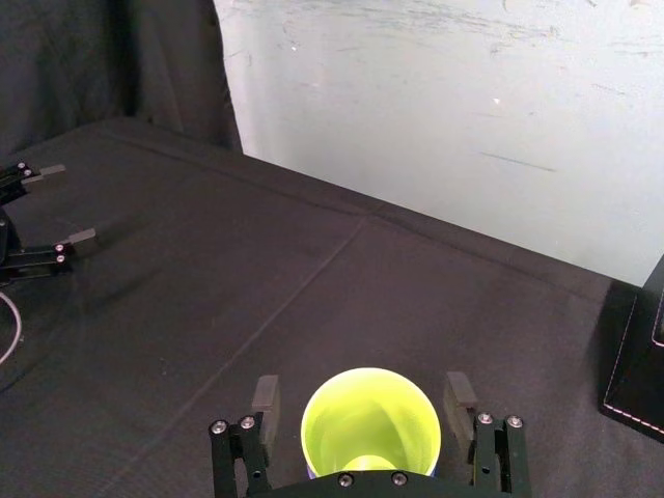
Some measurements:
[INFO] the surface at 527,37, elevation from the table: 132 millimeters.
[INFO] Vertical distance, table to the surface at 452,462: 0 millimeters.
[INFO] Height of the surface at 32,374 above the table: 0 millimeters.
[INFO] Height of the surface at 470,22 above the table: 143 millimeters.
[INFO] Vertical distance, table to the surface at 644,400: 33 millimeters.
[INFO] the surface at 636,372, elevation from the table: 56 millimeters.
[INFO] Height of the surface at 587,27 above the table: 150 millimeters.
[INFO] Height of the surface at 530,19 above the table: 153 millimeters.
